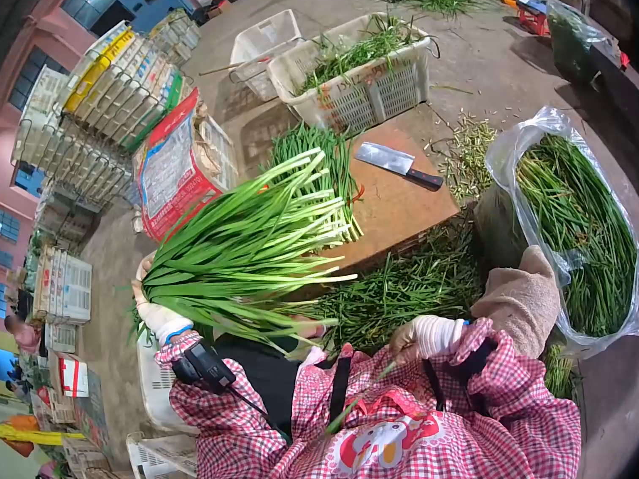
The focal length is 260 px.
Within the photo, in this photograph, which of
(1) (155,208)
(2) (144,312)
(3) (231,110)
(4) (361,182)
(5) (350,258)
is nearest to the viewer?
(2) (144,312)

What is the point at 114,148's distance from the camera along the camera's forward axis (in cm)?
125.7

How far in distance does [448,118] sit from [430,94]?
6.92 inches

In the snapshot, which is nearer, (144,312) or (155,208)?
(144,312)

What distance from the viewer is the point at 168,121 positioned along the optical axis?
1215 mm

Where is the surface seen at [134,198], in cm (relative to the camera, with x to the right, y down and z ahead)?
(-92.1, -20.5, 104.9)

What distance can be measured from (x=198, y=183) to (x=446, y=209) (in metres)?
0.843

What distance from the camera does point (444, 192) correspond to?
23.68 inches

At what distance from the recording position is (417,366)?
45.7 cm

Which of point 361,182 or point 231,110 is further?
point 231,110

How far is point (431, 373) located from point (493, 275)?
1.012 ft

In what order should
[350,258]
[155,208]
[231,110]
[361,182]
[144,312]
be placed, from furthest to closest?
1. [231,110]
2. [155,208]
3. [361,182]
4. [350,258]
5. [144,312]

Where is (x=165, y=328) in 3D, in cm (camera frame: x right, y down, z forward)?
(-20.5, 12.2, 29.1)

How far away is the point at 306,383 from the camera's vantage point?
48.4 cm

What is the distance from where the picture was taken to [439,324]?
0.363 m

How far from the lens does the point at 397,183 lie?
26.26 inches

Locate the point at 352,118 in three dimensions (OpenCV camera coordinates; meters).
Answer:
(0.148, -0.519, 1.028)

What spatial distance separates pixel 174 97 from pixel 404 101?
137.5 cm

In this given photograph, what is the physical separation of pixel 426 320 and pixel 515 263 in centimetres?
35.6

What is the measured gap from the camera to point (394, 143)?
718mm

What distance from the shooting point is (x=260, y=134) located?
145.8cm

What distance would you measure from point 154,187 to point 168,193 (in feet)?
0.443

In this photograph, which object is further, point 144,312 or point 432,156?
point 432,156
